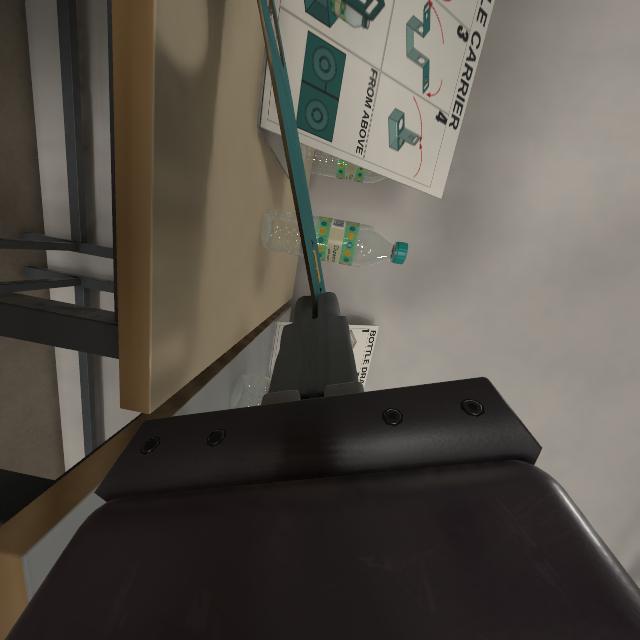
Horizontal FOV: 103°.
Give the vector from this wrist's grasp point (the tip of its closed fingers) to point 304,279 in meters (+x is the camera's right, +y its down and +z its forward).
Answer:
(-0.047, -0.119, 0.611)

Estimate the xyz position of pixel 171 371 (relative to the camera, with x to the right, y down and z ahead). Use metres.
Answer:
(-0.121, 0.042, 0.206)

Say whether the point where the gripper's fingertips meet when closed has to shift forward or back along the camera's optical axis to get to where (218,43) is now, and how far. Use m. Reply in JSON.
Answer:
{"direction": "forward", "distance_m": 0.033}

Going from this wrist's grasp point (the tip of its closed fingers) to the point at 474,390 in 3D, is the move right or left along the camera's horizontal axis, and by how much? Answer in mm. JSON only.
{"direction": "right", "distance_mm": 37}

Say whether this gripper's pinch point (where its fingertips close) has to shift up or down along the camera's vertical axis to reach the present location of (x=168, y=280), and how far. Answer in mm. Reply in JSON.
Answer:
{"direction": "up", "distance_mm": 25}

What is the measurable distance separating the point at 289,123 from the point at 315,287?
0.094m

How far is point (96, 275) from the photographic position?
2.654 feet

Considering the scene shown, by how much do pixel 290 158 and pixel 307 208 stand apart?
5.5cm

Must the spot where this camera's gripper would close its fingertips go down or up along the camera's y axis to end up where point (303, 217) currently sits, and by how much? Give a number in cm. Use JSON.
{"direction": "up", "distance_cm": 5.2}

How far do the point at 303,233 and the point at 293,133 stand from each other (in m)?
0.082

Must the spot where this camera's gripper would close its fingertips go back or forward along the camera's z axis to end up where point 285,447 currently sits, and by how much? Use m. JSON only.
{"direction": "back", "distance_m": 0.097}

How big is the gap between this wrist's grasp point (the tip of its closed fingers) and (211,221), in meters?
0.146

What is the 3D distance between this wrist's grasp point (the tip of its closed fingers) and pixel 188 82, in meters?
0.174

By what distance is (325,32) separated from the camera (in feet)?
0.914

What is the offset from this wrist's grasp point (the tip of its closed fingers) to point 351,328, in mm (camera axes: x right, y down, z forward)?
(85, 26, 524)

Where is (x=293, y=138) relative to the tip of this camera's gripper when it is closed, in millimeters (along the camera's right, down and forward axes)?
(-16, -106, -1)

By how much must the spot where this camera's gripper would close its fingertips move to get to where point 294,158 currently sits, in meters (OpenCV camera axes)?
(-0.014, -0.085, -0.015)

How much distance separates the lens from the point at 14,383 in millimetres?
783

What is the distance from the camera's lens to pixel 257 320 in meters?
0.432

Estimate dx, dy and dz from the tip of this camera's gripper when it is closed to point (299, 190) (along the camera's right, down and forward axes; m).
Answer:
(-0.011, -0.067, -0.015)
